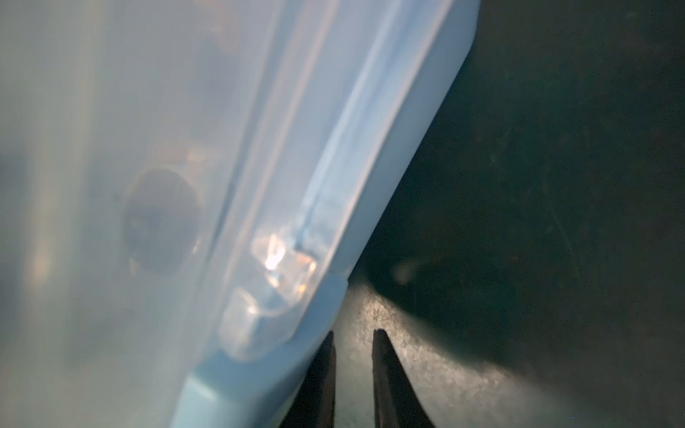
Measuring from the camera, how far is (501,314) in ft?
0.316

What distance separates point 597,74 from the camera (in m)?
0.080

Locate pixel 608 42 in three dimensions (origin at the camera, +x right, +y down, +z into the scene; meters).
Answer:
(0.087, -0.052, 0.079)

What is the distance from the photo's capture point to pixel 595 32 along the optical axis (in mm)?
80

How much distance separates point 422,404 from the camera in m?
0.112

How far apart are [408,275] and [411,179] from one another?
0.041 m

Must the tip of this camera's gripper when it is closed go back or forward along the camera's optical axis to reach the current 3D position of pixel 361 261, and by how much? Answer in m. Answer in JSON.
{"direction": "forward", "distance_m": 0.024}

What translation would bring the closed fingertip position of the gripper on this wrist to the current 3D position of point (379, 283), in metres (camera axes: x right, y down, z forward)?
(0.017, -0.018, 0.021)

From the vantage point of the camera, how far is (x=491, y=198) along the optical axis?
9.5cm

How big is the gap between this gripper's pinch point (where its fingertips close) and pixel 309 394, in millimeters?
33

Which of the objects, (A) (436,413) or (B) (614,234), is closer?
(B) (614,234)

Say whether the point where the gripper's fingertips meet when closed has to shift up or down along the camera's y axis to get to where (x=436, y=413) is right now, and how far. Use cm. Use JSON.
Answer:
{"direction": "down", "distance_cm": 3.5}

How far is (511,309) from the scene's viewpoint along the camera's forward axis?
0.095 metres

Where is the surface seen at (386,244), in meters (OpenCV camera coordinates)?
(0.021, 0.014, 0.114)

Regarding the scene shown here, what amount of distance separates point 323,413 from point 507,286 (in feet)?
0.264

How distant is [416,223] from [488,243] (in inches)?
1.12

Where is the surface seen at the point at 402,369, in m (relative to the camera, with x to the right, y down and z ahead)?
(0.018, 0.044, 0.072)

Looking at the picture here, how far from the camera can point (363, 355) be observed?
4.84 inches

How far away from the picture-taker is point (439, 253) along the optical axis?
0.343 feet

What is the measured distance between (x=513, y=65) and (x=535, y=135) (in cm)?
2.6

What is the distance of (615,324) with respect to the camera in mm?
82

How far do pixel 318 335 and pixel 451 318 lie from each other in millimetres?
61

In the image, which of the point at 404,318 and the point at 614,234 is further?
the point at 404,318
